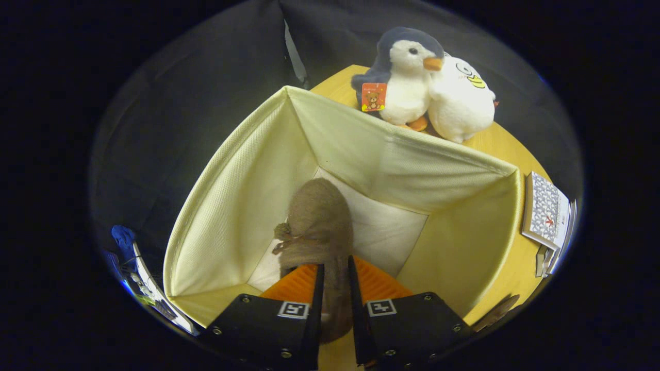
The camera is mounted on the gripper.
Prompt: Which has the larger depth value, the open cream fabric storage box @ (x=242, y=169) or the spot at (x=369, y=76)? Tell me briefly.
Response: That's the spot at (x=369, y=76).

Prompt: Which is closer: the pale box floor @ (x=386, y=227), the spot at (x=256, y=194)? Tell me briefly.
Response: The spot at (x=256, y=194), I think.

Prompt: Tell me the distance between the camera and the spot at (x=217, y=145). Answer in meters. Tell me briefly.
Response: Around 0.549m.

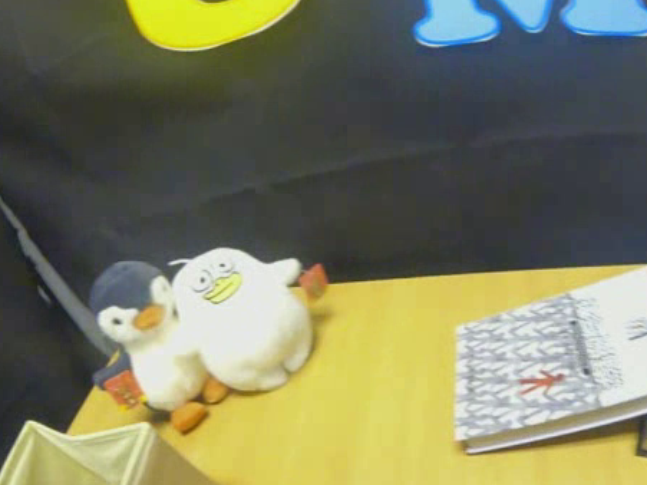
Prompt: Which has the larger depth value, the spot at (x=79, y=455) or the spot at (x=214, y=274)? Tell me briefly.
Response: That's the spot at (x=214, y=274).

Prompt: Which is closer: the spot at (x=433, y=62), the spot at (x=431, y=395)? Tell me briefly.
Response: The spot at (x=431, y=395), I think.

Prompt: Tell me the distance between the camera and the spot at (x=461, y=302). Answer in meters. Tell me briefly.
Response: Around 0.604m.

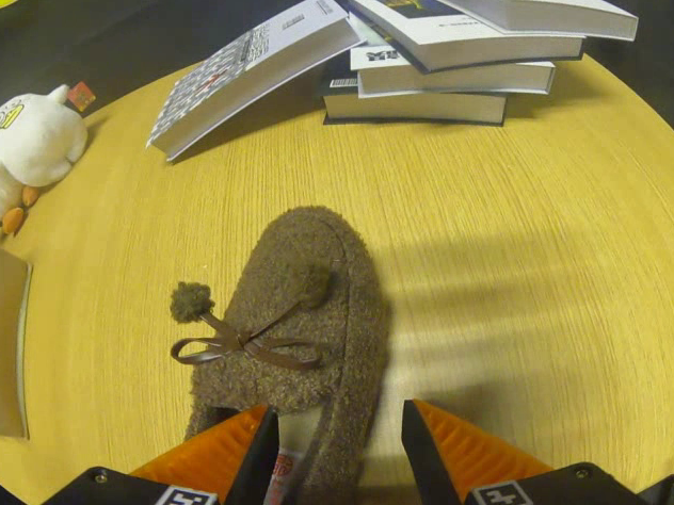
Prompt: Which has the larger depth value, the round wooden table @ (x=554, y=278) or the spot at (x=468, y=131)? Tell me briefly.
Response: That's the spot at (x=468, y=131).

Prompt: Tell me the distance between the camera and the spot at (x=395, y=483). Answer in meters. Tell me briefly.
Response: Around 0.159m.

